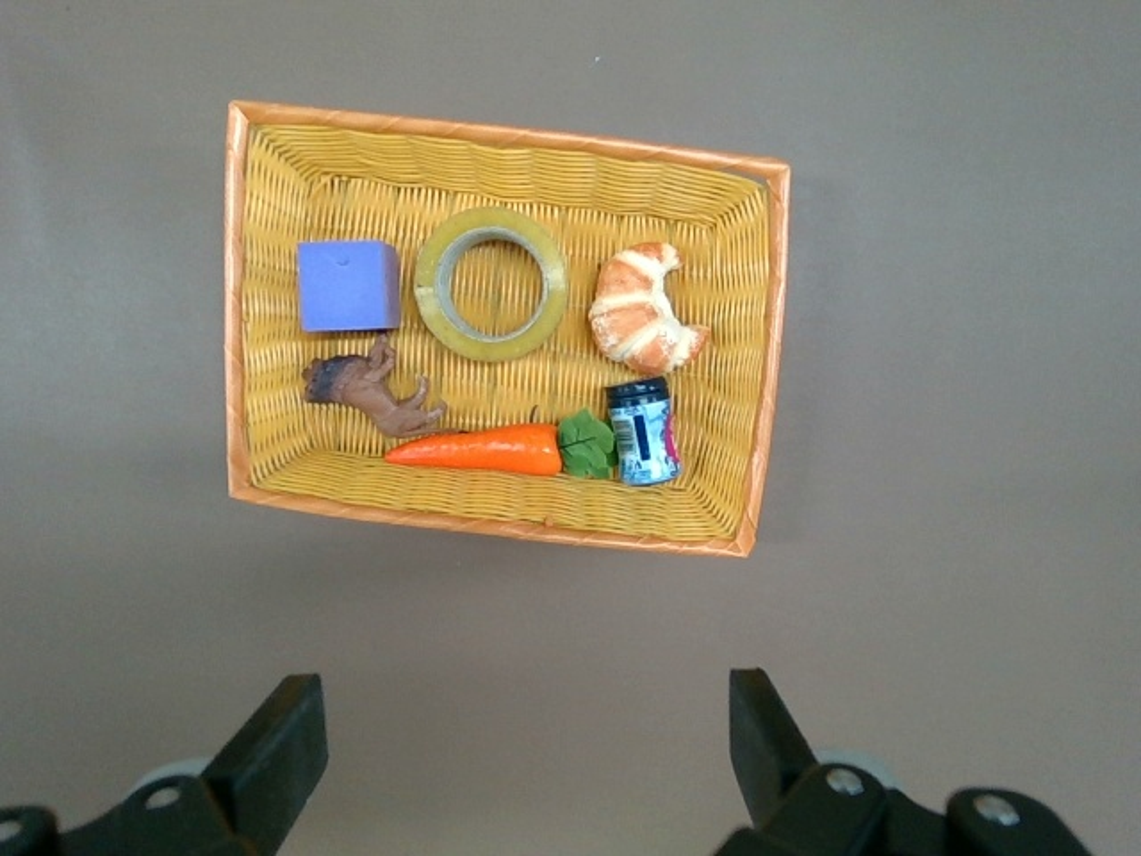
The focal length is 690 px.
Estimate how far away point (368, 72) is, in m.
0.535
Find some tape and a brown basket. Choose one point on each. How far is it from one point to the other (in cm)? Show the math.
Tape: pixel (473, 227), depth ≈ 50.7 cm
Brown basket: pixel (311, 173), depth ≈ 53.1 cm
Gap in the image plane ≈ 13.9 cm
Depth gap = 53.1 − 50.7 = 2.4 cm
Straight-line distance = √(gap in the image plane² + depth gap²) = √(13.9² + 2.4²) = 14.1 cm
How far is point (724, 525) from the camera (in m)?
0.539
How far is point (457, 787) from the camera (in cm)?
60.8
